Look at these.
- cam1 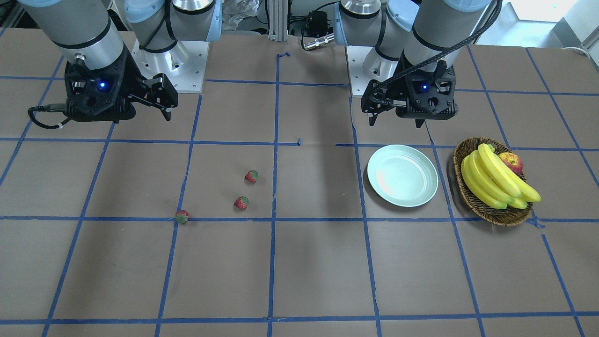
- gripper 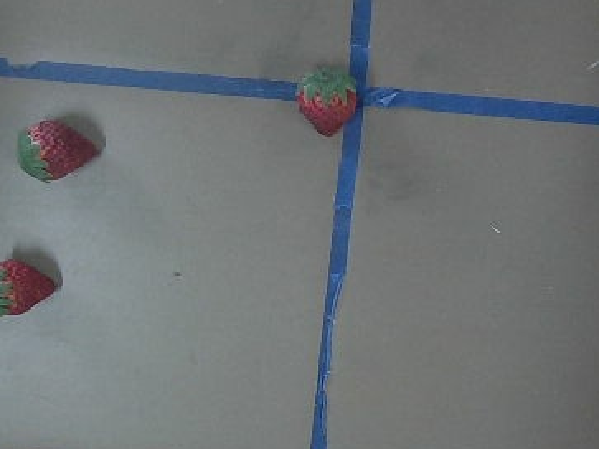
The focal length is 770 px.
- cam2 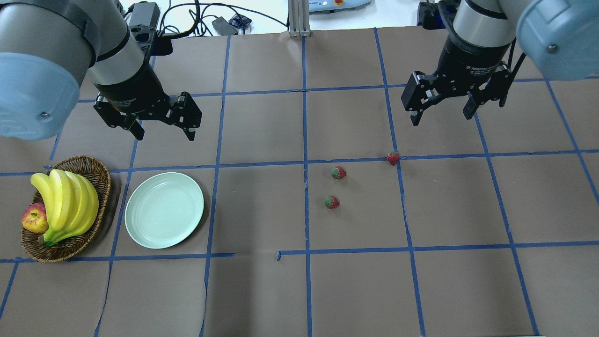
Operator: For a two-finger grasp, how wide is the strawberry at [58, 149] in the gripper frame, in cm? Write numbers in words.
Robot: four centimetres
